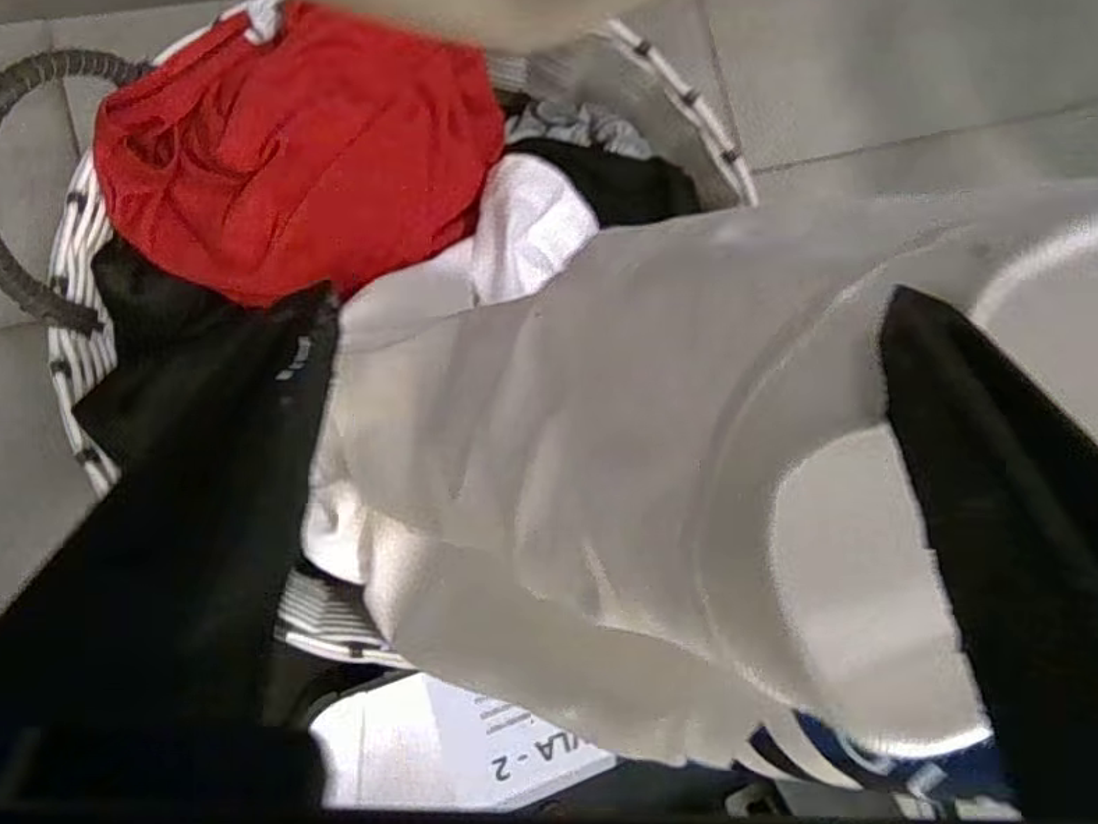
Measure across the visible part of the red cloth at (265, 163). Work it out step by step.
Actual size: about 19.7 cm
Opposite edges: (109, 216), (491, 89)
Apparent size = sqrt((491 - 109)^2 + (216 - 89)^2) = 403 px
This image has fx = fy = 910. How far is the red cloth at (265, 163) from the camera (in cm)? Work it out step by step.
Distance = focal length * actual size / apparent size = 910 * 19.7 / 403 = 44.5 cm
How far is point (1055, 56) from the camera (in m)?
1.08
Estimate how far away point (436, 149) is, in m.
0.44
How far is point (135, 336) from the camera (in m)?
0.44
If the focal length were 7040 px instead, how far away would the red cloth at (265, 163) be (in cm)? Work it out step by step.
Distance = focal length * actual size / apparent size = 7040 * 19.7 / 403 = 344.1 cm
